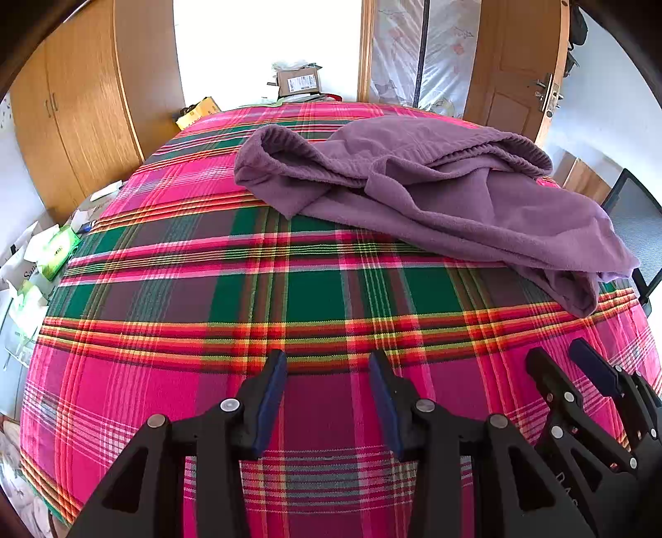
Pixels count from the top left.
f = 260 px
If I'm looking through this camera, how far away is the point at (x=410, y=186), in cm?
~19.0 cm.

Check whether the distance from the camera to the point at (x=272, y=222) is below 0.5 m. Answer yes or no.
Yes.

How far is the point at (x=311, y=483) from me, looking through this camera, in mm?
~97 mm.

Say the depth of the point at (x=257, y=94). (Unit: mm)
~1016 mm.

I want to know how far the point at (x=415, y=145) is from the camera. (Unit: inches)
~7.4 in.

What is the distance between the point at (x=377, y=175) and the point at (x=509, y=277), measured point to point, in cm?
~13.7 cm.

